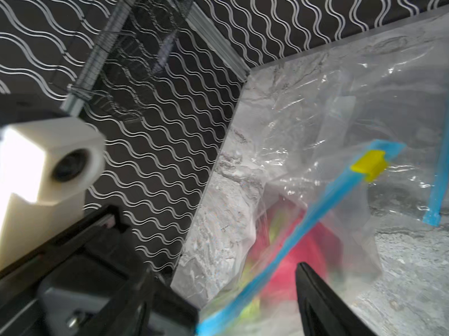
> How far does the TCP still need to travel forward to reach the level of the blue zip strip at <432, 218>?
145 millimeters
> Where does the blue zip strip at <432, 218> sit, left or right, with respect to the gripper?
right
